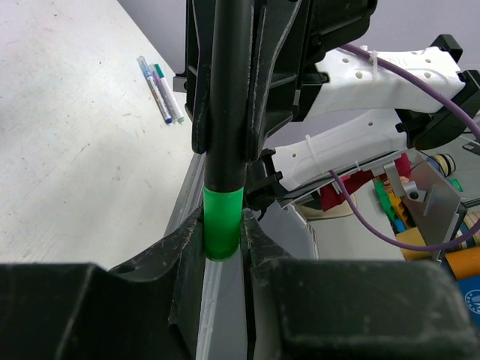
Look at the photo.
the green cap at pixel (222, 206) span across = 0.6 inches
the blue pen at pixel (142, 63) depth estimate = 21.5 inches
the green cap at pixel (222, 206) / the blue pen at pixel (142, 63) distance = 20.2 inches
